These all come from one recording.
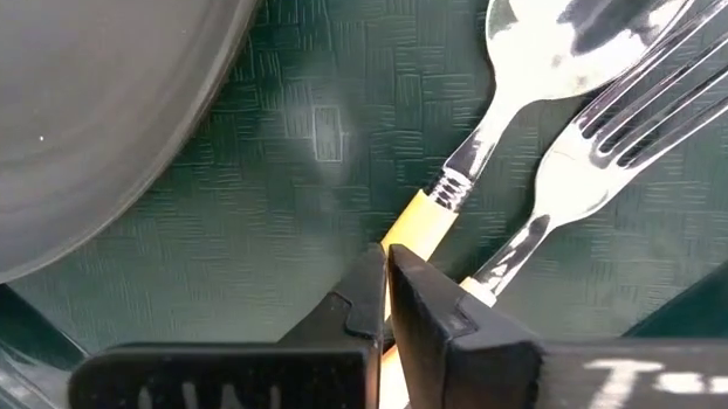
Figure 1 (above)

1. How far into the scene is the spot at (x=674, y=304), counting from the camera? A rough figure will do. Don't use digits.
Twelve centimetres.
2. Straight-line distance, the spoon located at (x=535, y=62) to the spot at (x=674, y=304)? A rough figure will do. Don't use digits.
Nine centimetres.
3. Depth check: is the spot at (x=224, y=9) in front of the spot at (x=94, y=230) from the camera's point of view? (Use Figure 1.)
Yes.
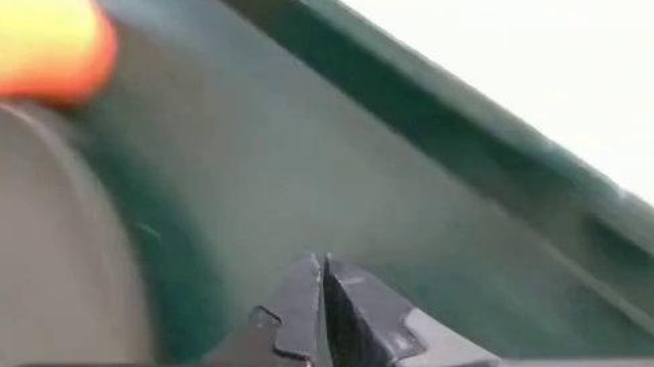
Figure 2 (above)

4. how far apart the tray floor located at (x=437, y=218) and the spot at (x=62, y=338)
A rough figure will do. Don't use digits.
Sixteen centimetres.
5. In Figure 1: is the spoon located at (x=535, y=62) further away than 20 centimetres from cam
No.
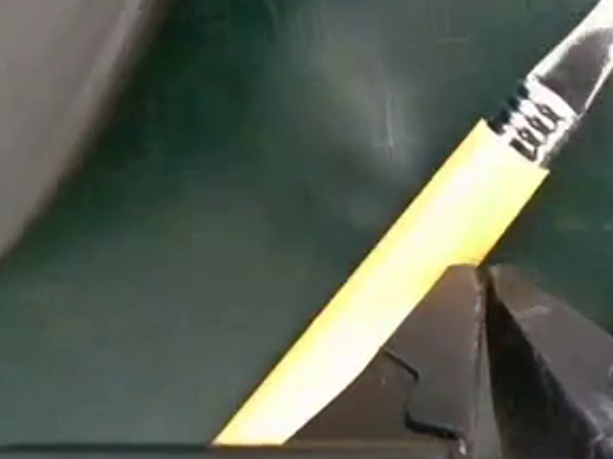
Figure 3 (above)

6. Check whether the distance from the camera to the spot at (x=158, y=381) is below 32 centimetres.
Yes.
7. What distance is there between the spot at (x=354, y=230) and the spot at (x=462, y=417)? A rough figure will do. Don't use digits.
Six centimetres.
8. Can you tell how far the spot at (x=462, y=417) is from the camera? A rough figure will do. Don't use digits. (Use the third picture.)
Six centimetres.
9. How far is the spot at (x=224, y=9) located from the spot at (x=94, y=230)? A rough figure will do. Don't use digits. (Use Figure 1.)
Nine centimetres.
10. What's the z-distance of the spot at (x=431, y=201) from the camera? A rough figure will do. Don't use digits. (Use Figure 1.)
Twelve centimetres.
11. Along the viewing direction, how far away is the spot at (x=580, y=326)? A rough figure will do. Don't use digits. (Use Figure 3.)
Eight centimetres.
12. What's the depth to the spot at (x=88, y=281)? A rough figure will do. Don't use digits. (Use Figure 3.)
Fourteen centimetres.
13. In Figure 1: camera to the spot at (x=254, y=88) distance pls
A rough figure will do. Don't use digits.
Twelve centimetres.
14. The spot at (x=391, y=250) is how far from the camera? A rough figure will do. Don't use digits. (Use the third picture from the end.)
Ten centimetres.
